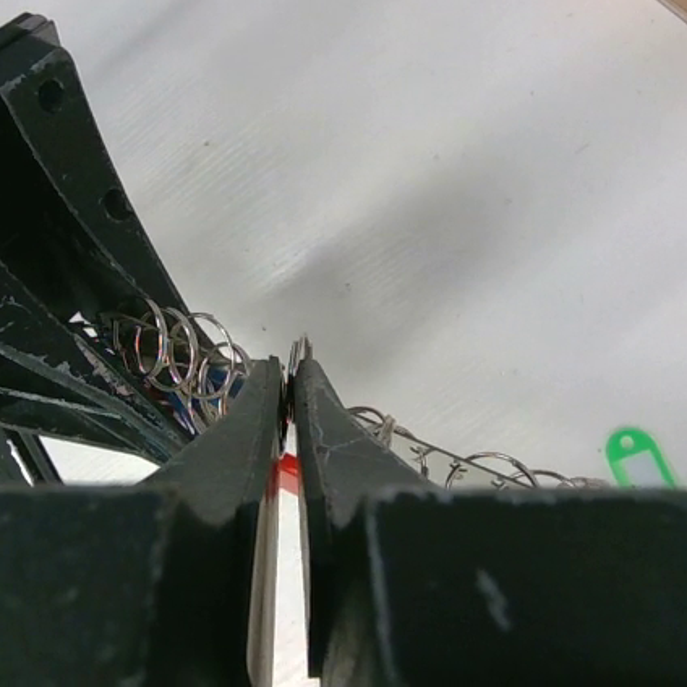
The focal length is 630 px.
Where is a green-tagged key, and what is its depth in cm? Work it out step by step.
Location: (639, 464)
Edge pixels: (608, 457), (663, 457)
Size in pixels = 663 − 608 = 55 px
Actual size ≈ 2.3 cm
Depth = focal length × actual size / size in pixels = 630 × 2.3 / 55 = 26.3 cm
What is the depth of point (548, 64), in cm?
32.1
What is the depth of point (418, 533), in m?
0.04
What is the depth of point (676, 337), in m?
0.29
